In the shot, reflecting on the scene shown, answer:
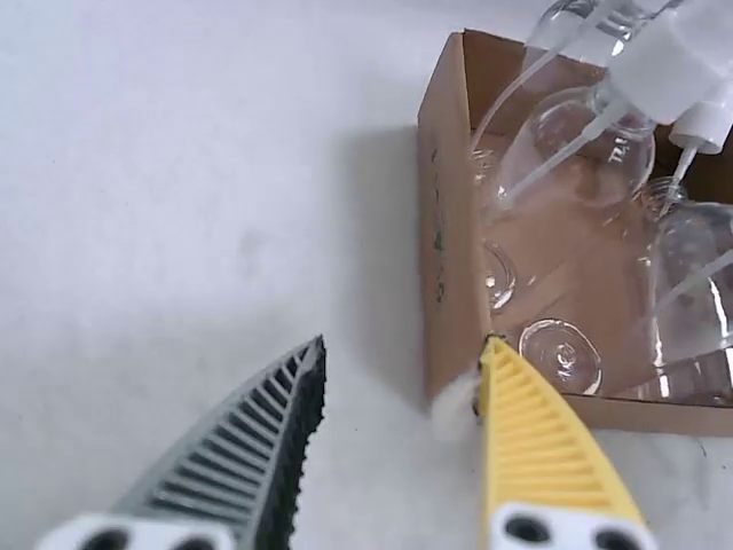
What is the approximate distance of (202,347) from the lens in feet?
0.642

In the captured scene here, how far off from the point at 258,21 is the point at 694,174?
0.248 metres

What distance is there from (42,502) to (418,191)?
0.190 m

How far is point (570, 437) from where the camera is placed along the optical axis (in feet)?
0.338

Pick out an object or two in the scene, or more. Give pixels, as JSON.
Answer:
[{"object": "white spray tops", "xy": [676, 63]}, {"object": "clear bottles", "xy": [578, 150]}]

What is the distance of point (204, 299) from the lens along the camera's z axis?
0.205 m

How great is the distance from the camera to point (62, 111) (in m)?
0.240

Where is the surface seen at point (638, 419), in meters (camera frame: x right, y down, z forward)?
(0.102, 0.054, 0.196)

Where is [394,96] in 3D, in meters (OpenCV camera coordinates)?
(0.014, -0.098, 0.282)

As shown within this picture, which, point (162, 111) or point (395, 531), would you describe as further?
point (162, 111)

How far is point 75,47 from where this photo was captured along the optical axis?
261 mm

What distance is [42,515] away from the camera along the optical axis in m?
0.161

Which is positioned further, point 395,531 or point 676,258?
point 676,258

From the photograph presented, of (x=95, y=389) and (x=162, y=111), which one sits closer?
(x=95, y=389)

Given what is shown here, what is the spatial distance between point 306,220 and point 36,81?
0.484 feet

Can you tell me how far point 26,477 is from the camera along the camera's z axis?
0.543 ft

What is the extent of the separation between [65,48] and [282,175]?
132mm

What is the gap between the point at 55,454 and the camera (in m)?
0.170
